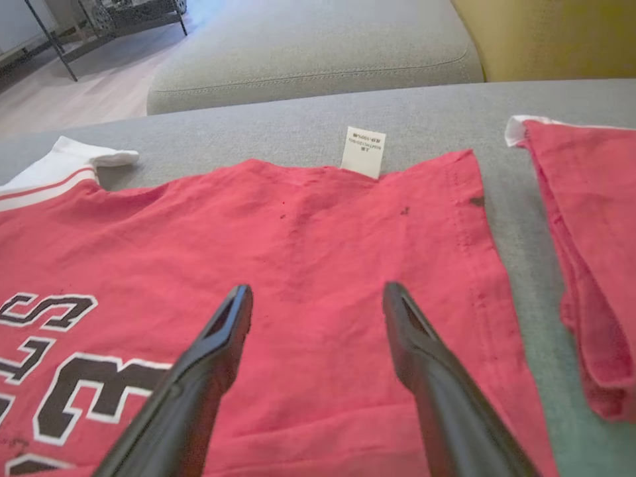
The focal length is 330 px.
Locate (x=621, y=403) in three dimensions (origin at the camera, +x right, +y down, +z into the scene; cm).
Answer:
(10.8, 5.9, 10.9)

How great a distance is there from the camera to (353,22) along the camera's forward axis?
570 millimetres

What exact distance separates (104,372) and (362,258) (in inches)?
5.58

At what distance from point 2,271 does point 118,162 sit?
12.2 centimetres

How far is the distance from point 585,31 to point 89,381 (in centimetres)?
58.1

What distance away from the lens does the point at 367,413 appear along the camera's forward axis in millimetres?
123

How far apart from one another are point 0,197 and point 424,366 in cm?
32.7

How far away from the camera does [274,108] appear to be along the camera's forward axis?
34.2 cm

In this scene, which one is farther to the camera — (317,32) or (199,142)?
(317,32)

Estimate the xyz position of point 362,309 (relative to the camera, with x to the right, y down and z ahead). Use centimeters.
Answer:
(2.2, 3.4, 15.6)

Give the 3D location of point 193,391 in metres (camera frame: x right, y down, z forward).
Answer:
(-0.027, 0.034, 0.069)

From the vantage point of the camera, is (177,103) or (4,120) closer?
(177,103)

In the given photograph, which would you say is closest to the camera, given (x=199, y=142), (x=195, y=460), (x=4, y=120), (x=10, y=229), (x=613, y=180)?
(x=195, y=460)

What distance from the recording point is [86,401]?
0.144 meters

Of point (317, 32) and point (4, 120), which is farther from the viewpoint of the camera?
point (4, 120)

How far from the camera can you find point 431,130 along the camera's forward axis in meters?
0.259

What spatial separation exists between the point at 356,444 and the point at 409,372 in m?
0.060

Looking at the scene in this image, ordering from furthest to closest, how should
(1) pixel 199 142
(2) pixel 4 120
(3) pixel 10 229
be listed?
1. (2) pixel 4 120
2. (1) pixel 199 142
3. (3) pixel 10 229

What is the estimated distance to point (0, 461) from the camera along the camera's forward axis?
132 mm

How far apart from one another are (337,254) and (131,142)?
0.263m

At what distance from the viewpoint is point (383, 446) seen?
0.118 m

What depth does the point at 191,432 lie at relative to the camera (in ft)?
0.203

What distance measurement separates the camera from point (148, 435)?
2.28 inches
